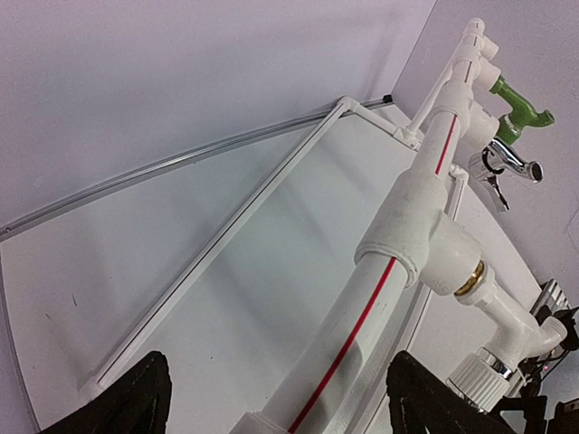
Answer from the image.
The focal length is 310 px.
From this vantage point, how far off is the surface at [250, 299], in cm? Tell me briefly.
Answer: Approximately 50.7 cm.
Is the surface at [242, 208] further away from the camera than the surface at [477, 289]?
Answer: Yes
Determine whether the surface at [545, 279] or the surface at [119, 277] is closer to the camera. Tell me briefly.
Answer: Looks like the surface at [119, 277].
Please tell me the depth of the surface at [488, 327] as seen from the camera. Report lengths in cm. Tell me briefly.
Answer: 54.1 cm.
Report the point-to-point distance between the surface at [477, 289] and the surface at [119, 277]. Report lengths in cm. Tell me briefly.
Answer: Close to 52.7 cm.
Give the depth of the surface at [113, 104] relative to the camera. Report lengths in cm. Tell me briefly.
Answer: Roughly 46.2 cm.
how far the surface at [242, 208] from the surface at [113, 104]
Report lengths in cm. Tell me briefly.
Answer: 30.6 cm or so.
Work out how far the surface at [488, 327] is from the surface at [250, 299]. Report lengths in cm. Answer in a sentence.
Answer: That's roughly 52.0 cm.
